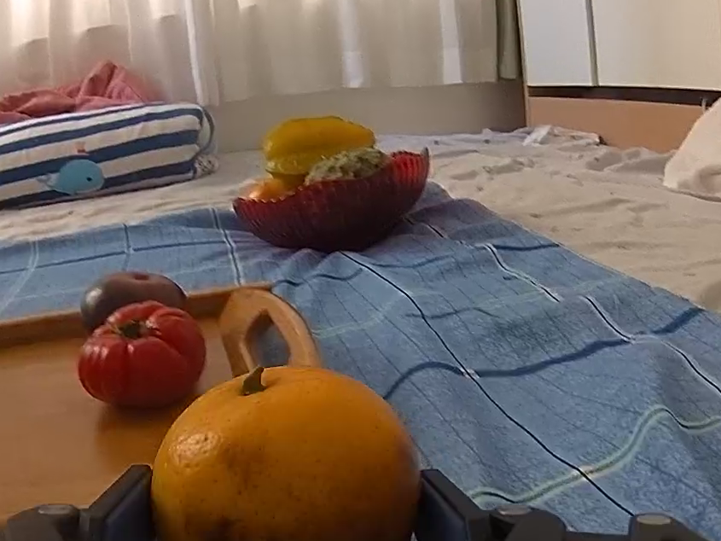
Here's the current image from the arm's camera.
Which way should I push the orange at (286, 479) to get it closer to the ribbed red tomato at (144, 359): left or right, from the camera's view?

Left

In a mirror-image copy of the picture, is the ribbed red tomato at (144, 359) farther left than the orange at (286, 479)?

No

In a depth map where nearer surfaces are rendered brighter, which of the ribbed red tomato at (144, 359) or the orange at (286, 479) would appear darker?

The ribbed red tomato

